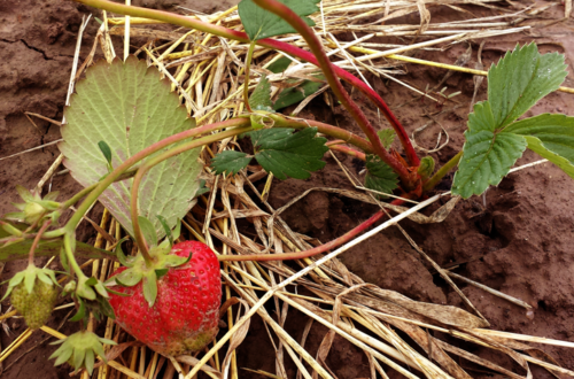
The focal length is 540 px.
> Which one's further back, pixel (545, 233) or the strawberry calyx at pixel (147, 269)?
pixel (545, 233)
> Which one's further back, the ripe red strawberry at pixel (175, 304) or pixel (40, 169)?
pixel (40, 169)
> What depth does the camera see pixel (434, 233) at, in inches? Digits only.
9.4
